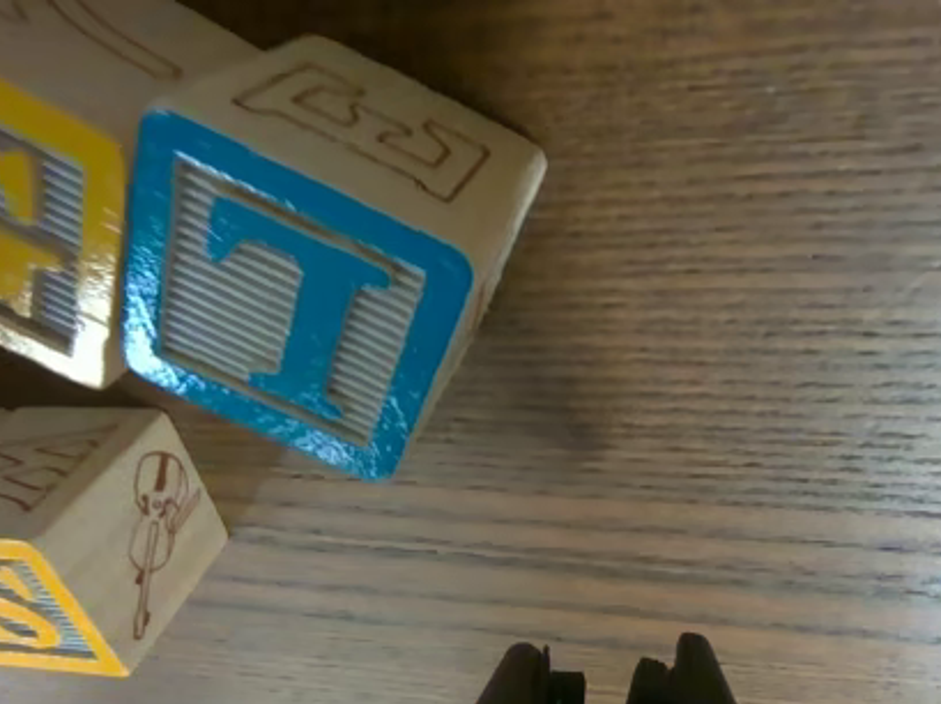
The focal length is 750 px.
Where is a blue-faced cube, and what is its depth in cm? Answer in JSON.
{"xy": [332, 194], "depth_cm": 6.1}
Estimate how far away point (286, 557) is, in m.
0.139
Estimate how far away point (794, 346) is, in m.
0.094
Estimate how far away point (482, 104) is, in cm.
8.4
